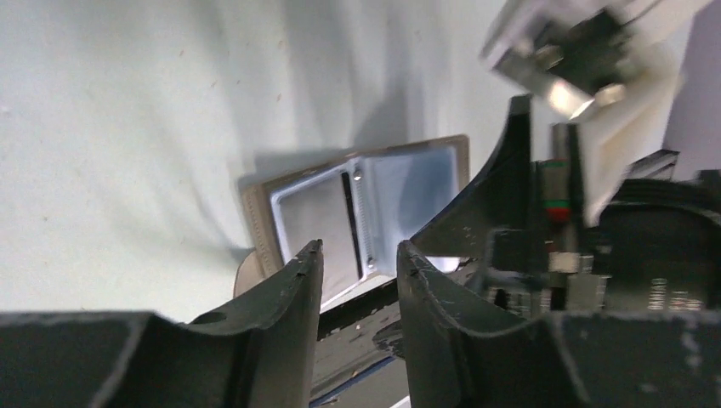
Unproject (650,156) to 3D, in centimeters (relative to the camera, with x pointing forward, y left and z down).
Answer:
(52.6, -41.8, -6.9)

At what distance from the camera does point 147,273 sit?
19.9 cm

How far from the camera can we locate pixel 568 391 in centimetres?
3.3

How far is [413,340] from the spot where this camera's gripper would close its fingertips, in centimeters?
5.3

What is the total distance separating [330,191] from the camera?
0.802 feet

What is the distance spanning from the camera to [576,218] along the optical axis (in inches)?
5.40

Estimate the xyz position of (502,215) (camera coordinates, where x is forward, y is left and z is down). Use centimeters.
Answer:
(20.5, -7.8, 0.6)

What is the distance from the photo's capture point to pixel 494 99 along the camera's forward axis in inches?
12.14

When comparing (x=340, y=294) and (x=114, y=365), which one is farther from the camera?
(x=340, y=294)

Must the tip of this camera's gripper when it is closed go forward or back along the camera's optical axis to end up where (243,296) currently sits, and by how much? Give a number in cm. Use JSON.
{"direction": "back", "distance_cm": 5.8}

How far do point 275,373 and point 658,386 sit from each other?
6.1 centimetres

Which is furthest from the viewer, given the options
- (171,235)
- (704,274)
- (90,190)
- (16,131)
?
(171,235)

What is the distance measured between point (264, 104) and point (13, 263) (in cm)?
14.0

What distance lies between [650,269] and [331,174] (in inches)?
6.80

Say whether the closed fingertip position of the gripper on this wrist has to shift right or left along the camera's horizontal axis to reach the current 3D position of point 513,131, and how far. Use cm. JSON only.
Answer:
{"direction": "right", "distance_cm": 7.5}

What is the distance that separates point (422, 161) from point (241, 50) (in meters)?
0.13

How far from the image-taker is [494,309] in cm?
8.0

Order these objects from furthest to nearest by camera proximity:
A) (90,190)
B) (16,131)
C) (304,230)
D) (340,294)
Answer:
(340,294) → (304,230) → (90,190) → (16,131)

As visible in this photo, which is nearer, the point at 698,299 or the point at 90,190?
the point at 698,299

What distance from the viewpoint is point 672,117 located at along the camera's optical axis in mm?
558

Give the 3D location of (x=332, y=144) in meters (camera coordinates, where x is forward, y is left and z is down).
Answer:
(0.237, 0.020, -0.039)

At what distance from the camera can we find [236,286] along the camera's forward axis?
230mm

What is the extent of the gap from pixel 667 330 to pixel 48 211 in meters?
0.22

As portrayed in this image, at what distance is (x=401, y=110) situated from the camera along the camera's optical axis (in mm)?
259

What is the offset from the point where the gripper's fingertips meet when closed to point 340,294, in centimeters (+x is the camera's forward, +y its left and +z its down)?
(12.9, 1.6, 5.0)

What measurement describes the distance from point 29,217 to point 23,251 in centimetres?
1.7

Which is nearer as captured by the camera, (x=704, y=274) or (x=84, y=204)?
(x=704, y=274)
